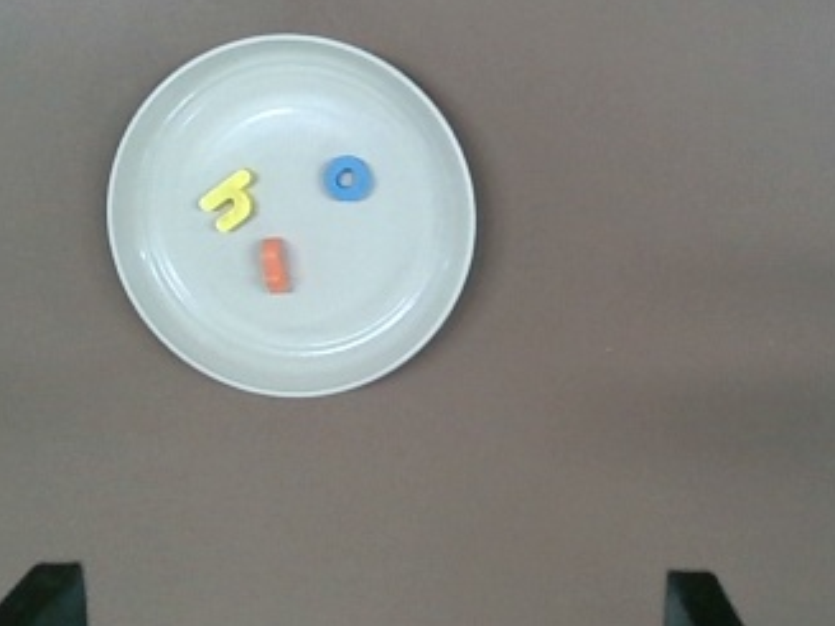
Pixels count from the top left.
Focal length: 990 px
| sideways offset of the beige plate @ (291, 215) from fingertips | Left 7.3 centimetres |
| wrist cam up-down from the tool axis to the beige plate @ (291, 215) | Up 2.5 centimetres |
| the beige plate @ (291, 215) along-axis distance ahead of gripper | 39.2 centimetres |
